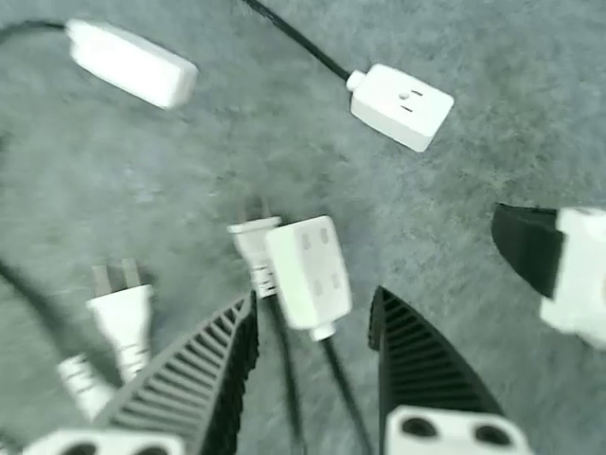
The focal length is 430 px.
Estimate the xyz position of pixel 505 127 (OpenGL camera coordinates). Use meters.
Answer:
(0.115, 0.051, -0.234)

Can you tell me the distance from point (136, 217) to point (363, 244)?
10.5cm

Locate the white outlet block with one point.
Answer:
(309, 271)

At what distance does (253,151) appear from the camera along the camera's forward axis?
0.649 feet

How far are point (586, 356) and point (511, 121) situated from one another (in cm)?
14.0

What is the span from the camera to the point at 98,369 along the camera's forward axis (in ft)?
0.582

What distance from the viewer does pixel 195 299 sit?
0.189 m

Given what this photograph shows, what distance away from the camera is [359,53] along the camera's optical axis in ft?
0.698

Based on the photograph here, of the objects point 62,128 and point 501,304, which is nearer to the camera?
point 62,128

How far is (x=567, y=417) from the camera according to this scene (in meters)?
0.242

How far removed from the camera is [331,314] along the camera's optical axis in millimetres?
184

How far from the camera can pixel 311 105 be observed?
0.674 feet

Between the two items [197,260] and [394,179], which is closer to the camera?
[197,260]

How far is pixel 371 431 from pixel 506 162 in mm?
156

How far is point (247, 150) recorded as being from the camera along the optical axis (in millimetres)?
197

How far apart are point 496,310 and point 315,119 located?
138 millimetres

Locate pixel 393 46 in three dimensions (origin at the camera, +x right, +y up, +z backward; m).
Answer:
(0.051, 0.088, -0.218)
